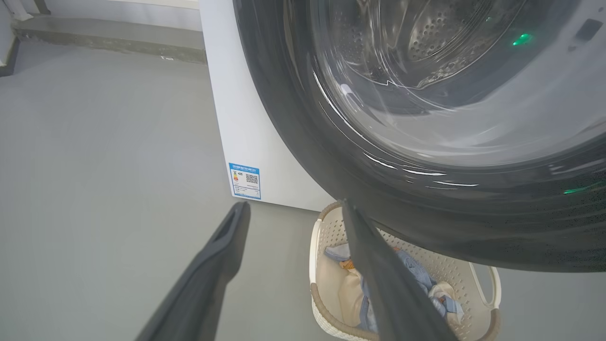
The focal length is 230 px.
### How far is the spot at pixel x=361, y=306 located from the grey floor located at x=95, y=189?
25.3 in

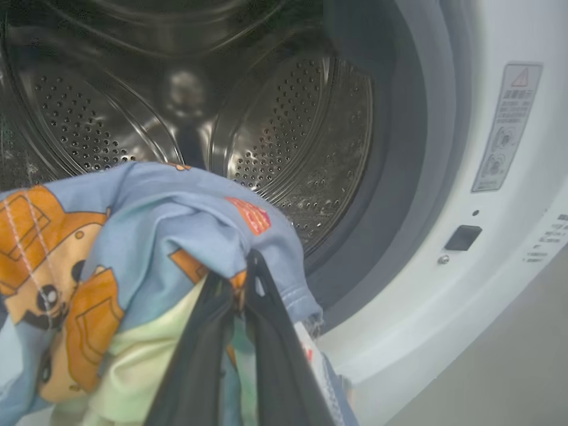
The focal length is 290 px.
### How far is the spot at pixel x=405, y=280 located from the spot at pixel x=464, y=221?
2.4 in

